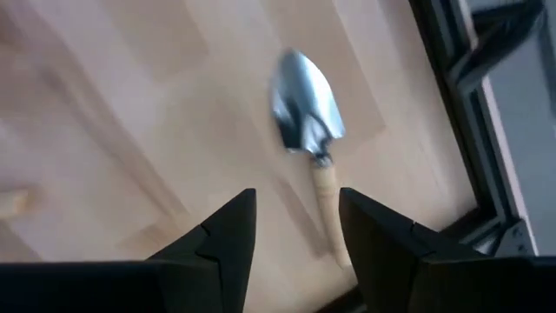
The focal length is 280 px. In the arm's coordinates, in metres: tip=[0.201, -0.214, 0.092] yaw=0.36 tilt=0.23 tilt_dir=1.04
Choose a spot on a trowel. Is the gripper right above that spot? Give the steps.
Trowel: at (306, 117)
Where the gripper would land: (266, 150)
Offset right in the picture ~ 0.029 m
Offset up in the picture ~ 0.023 m
Picture right, in the arm's axes = (cos(yaw), sin(yaw)) = (cos(0.36), sin(0.36)) = (0.936, 0.352)
Picture up, in the arm's axes = (-sin(yaw), cos(yaw)) = (-0.352, 0.936)
Move = offset right * picture right + offset up * picture up = 0.029 * (0.936, 0.352) + 0.023 * (-0.352, 0.936) = (0.019, 0.032) m
Target = tip + move = (0.201, -0.214) + (0.019, 0.032) = (0.220, -0.182) m
Distance to move = sqrt(0.019**2 + 0.032**2) = 0.037 m
Lined up (within 0.02 m)? 0.037 >= 0.02, so no
